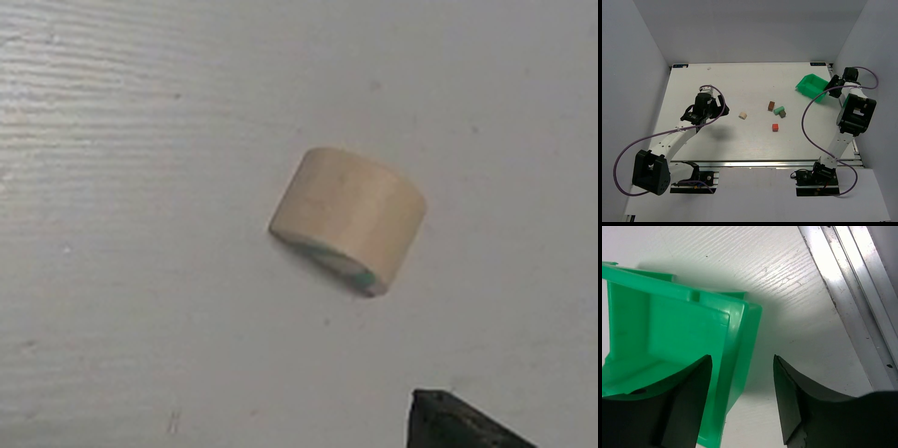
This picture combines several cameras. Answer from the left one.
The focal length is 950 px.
**What is the depth value of the rounded cream block at (349, 216) in centimetres?**
27.6 cm

**What's the actual width across the rounded cream block at (349, 216) in centimetres?**
4.0 cm

